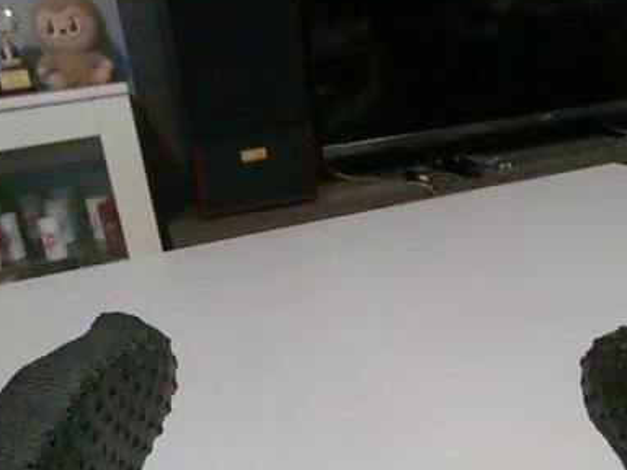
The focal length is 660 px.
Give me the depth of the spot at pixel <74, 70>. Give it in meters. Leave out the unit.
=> 1.284
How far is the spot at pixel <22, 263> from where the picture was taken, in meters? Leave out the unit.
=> 1.136
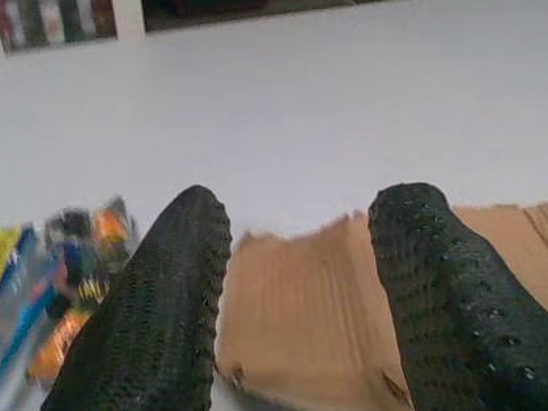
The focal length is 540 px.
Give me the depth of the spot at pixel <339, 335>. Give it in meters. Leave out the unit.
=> 0.228
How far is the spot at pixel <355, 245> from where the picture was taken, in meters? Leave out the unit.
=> 0.271
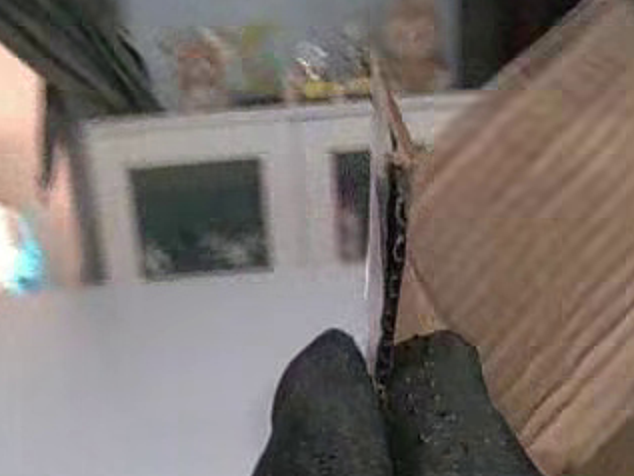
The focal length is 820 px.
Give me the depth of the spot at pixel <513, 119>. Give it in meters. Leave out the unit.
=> 0.142
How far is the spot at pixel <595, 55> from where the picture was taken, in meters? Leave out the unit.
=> 0.148
